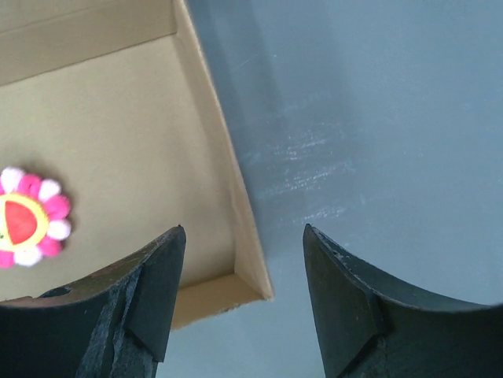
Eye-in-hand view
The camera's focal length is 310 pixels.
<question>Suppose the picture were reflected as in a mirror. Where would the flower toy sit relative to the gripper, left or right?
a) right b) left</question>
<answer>a</answer>
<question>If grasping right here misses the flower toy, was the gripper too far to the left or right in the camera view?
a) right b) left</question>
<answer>a</answer>
